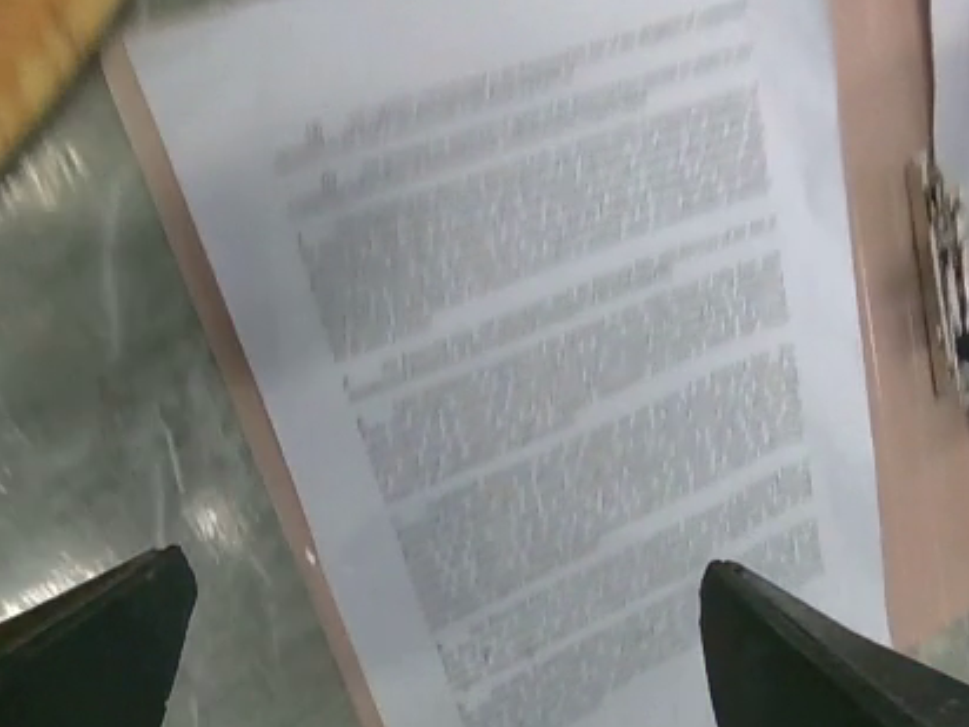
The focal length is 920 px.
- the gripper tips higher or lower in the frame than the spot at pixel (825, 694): higher
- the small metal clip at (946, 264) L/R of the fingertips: right
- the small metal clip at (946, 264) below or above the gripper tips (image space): above
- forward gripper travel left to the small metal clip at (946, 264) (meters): 0.211
